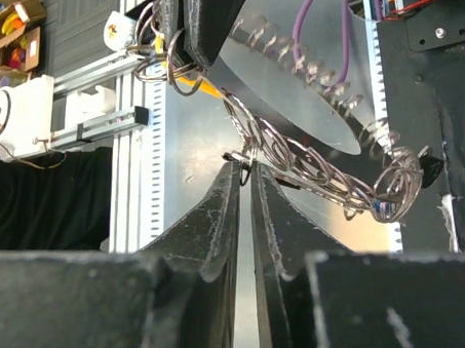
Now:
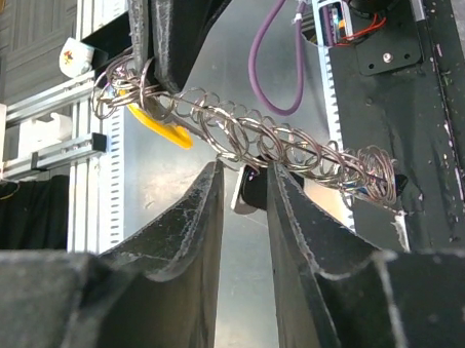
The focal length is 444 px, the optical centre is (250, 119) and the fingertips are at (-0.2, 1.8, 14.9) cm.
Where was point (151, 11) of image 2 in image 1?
out of view
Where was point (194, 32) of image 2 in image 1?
[228, 2]
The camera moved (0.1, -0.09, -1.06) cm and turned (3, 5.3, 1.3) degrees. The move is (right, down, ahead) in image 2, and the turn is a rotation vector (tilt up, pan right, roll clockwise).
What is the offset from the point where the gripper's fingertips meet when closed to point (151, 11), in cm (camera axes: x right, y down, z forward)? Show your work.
Match in image 1: out of view, so can't triangulate
Depth by eye ≈ 13.9 cm
Right of the camera = (x − centre x) × depth / focal length = (151 − 250) × 13.9 / 444 = -3.1 cm
Down from the camera = (y − centre y) × depth / focal length = (11 − 119) × 13.9 / 444 = -3.4 cm
From the fingertips = (right, down, depth) − fingertips = (-3.1, -3.4, 13.9) − (-0.2, 1.8, 14.9) = (-2.9, -5.2, -1.0) cm
Between the fingers? no
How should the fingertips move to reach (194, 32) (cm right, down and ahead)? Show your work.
Match in image 1: (228, 2)
Lens distortion: small
Without the rotation = (228, 2) rotated by (-3, -5.3, -1.3) degrees = (185, 27)
Shift in x = 185 − 194 = -9 px, too small to triangulate
Depth by eye ≈ 15.2 cm
Right of the camera = (x − centre x) × depth / focal length = (194 − 250) × 15.2 / 444 = -1.9 cm
Down from the camera = (y − centre y) × depth / focal length = (32 − 119) × 15.2 / 444 = -3.0 cm
From the fingertips = (right, down, depth) − fingertips = (-1.9, -3.0, 15.2) − (-0.2, 1.8, 14.9) = (-1.7, -4.8, 0.3) cm
Between the fingers? no
